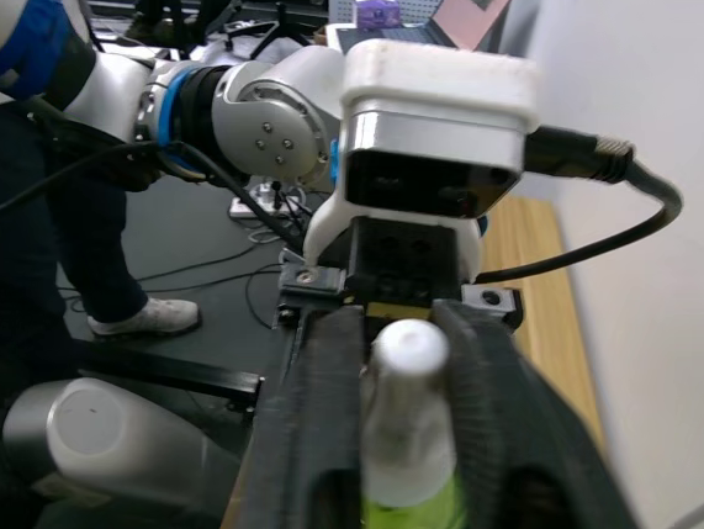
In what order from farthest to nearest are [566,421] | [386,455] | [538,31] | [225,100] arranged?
[538,31] > [225,100] > [386,455] > [566,421]

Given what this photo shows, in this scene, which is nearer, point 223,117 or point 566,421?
point 566,421

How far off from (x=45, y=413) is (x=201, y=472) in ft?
0.542

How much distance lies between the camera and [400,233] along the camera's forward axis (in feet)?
0.496

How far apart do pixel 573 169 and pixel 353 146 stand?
0.260 feet

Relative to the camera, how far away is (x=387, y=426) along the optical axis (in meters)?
0.094

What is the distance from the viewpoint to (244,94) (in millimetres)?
245

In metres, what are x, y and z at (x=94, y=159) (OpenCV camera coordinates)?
(-0.152, -0.062, 0.284)

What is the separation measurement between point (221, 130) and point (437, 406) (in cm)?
21.2

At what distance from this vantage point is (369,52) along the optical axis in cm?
11.1

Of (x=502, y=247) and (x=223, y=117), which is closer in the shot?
(x=223, y=117)

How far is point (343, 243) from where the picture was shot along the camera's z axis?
0.169m

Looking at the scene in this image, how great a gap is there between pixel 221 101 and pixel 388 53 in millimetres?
162

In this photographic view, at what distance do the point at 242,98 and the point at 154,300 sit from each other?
3.480 ft

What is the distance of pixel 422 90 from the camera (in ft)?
0.358

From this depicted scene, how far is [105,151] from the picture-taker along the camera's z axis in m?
0.284

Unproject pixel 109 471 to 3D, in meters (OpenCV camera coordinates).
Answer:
(-0.195, 0.166, 0.384)

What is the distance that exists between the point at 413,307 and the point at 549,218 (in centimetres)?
56.2

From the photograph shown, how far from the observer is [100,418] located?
15.39 inches

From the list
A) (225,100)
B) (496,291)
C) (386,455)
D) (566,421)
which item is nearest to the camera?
(566,421)

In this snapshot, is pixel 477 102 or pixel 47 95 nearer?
pixel 477 102

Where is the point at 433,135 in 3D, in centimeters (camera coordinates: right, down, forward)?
(1.9, -3.0, 11.2)

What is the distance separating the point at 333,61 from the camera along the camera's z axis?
25.2cm
